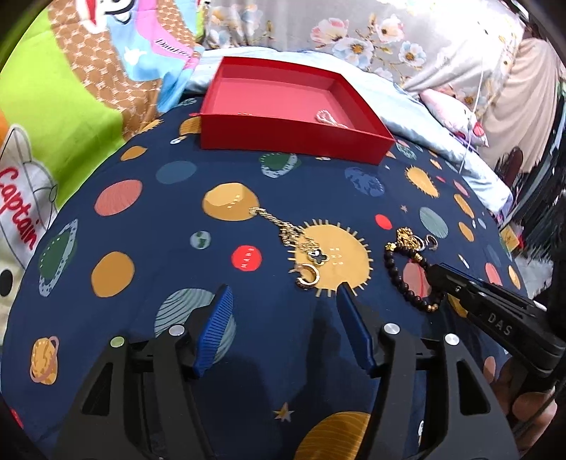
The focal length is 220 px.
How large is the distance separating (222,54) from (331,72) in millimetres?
562

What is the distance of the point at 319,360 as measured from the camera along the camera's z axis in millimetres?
108

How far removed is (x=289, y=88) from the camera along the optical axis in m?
0.354

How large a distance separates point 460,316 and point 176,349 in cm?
22.3

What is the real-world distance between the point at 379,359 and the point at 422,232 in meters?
0.192

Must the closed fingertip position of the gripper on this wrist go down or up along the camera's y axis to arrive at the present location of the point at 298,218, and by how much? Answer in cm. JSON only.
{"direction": "up", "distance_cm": 4.5}

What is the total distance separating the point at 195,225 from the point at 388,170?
0.262 meters

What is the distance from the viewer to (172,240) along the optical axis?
0.139m

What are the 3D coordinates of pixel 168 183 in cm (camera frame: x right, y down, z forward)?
(-10.5, -4.3, 17.6)

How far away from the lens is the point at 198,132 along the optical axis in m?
0.240

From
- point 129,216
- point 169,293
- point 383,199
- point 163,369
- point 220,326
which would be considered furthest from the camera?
point 383,199

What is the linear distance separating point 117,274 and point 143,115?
0.878 feet

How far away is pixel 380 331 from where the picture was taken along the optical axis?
7.2 centimetres

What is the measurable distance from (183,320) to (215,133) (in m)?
0.184

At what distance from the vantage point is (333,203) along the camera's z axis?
0.201 metres

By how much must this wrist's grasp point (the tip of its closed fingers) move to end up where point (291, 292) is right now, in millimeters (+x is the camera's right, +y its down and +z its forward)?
(6, 5, 4)

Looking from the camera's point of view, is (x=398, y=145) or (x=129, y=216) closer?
(x=129, y=216)

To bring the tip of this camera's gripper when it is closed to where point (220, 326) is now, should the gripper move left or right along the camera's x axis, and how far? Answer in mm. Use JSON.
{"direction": "left", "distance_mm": 29}

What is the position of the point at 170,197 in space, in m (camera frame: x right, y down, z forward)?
(-0.095, -0.027, 0.165)

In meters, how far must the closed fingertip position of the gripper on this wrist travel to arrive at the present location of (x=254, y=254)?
0.032

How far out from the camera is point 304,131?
0.723 ft

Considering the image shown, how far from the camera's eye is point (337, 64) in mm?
843

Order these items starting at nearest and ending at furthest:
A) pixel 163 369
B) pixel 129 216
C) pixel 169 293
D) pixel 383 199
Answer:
pixel 163 369
pixel 169 293
pixel 129 216
pixel 383 199

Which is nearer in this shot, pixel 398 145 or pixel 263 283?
pixel 263 283

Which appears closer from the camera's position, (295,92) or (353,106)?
(353,106)

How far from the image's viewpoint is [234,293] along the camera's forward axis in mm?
126

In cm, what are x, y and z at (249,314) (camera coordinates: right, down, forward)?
(-2.0, 4.9, 12.0)
